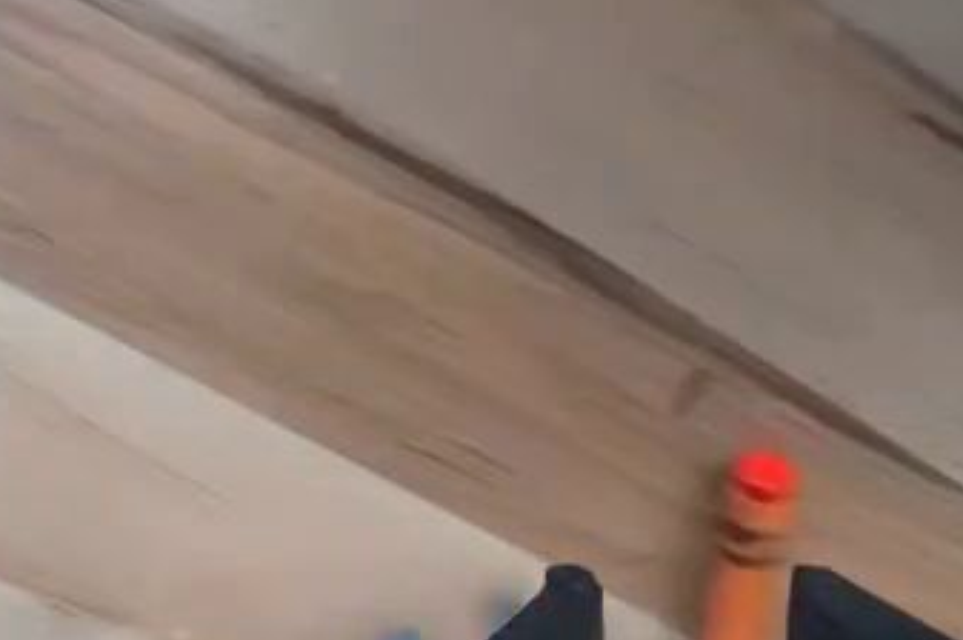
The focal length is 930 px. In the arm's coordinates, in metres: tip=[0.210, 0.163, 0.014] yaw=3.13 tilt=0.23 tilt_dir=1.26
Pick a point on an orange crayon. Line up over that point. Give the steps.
Orange crayon: pixel (764, 484)
Spot straight below the gripper: (709, 490)
Error right in the picture ≈ 0.007 m
Error up in the picture ≈ 0.002 m
Picture right, in the arm's axes = (cos(yaw), sin(yaw)) = (cos(3.13), sin(3.13)) = (-1.000, 0.012)
Picture up, in the arm's axes = (-sin(yaw), cos(yaw)) = (-0.012, -1.000)
Move = error right * picture right + error up * picture up = 0.007 * (-1.000, 0.012) + 0.002 * (-0.012, -1.000) = (-0.007, -0.002) m
Target = tip + move = (0.210, 0.163) + (-0.007, -0.002) = (0.203, 0.161) m
Length of the move = sqrt((-0.007)^2 + (-0.002)^2) = 0.007 m
Already lined up (within 0.02 m)? 0.007 < 0.02, so yes
